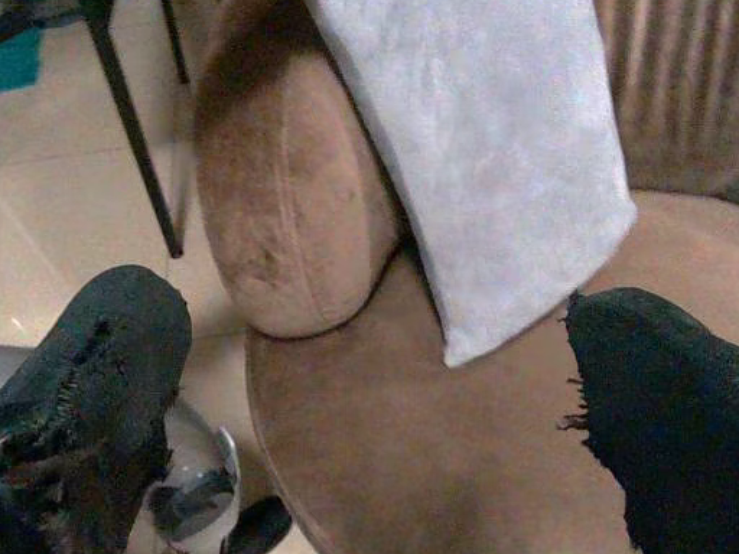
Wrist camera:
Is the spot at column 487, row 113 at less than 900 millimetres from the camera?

yep

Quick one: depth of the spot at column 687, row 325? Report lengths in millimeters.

83

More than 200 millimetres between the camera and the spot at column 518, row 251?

yep

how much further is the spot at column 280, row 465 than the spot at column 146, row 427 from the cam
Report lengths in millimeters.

438

